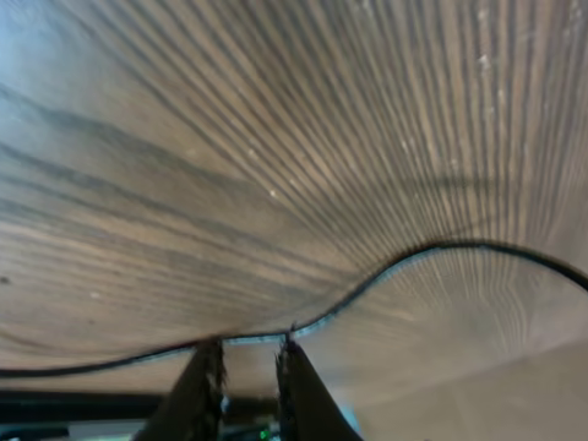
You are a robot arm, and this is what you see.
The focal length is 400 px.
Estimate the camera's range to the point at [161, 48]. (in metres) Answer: 0.073 m or so.
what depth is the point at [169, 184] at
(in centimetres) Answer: Close to 10.6 cm.
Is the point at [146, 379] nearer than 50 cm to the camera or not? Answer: yes
